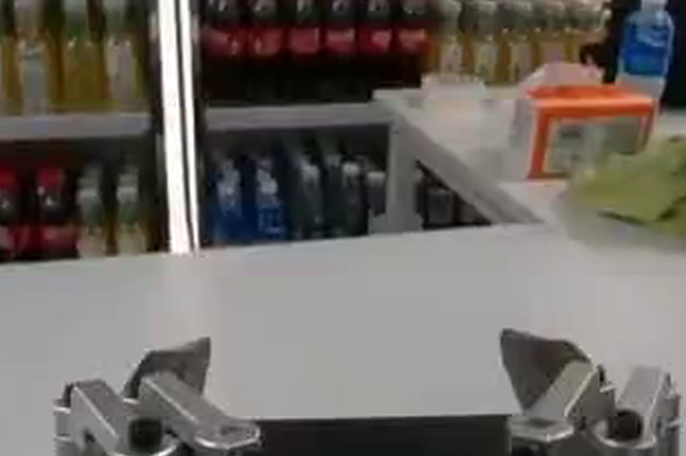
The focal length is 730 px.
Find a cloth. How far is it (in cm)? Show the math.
Position in the image: (667, 188)
Endpoints: (648, 144), (657, 227)
Apparent size = √((657 - 648)² + (227 - 144)²) = 83 px
True size ≈ 8.4 cm
Distance from the camera = focal length × true size / apparent size = 730 × 8.4 / 83 = 73.9 cm
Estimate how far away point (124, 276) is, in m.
0.57
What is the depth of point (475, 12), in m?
1.42
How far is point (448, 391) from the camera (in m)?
0.45
